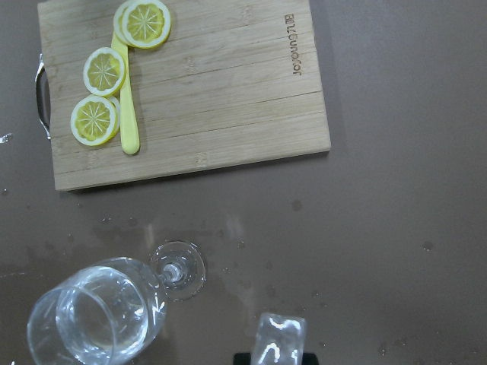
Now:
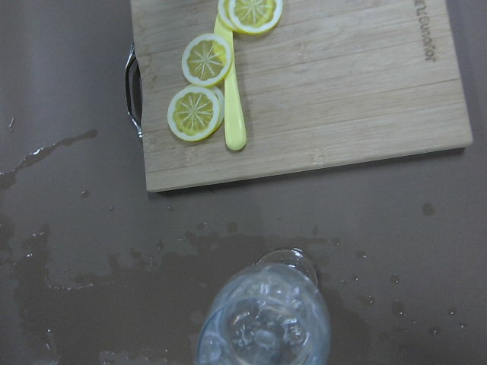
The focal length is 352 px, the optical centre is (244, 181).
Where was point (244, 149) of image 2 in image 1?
[139, 153]
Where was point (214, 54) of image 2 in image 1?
[111, 66]
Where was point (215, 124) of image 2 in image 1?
[112, 130]
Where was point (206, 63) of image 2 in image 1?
[104, 75]
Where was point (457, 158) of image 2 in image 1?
[321, 160]
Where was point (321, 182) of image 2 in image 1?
[208, 182]
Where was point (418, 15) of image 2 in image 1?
[287, 32]
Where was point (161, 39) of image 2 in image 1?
[66, 51]
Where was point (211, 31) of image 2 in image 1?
[109, 45]
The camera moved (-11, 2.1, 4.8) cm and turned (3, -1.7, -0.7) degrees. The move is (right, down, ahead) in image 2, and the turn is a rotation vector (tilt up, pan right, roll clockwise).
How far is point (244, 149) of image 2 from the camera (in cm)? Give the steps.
Match in image 1: (139, 153)
Lens distortion: small
Without the rotation = (139, 153) rotated by (-3, 1.7, 0.7) degrees = (151, 170)
Parallax in x = 151 − 244 = -93 px
Pixels from centre = 151 − 244 = -93 px
Depth = (focal length × move right − pixels from centre × move ahead) / parallax = (352 × (-11) − (-93) × 4.8) / (-93) = (-3872 − (-446.4)) / (-93) = -3425.6 / (-93) = 36.8 cm
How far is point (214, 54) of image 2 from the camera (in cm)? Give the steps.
Match in image 1: (111, 66)
Lens distortion: small
Without the rotation = (111, 66) rotated by (-3, 1.7, 0.7) degrees = (126, 86)
Parallax in x = 126 − 214 = -88 px
Pixels from centre = 126 − 244 = -118 px
Depth = (focal length × move right − pixels from centre × move ahead) / parallax = (352 × (-11) − (-118) × 4.8) / (-88) = (-3872 − (-566.4)) / (-88) = -3305.6 / (-88) = 37.6 cm
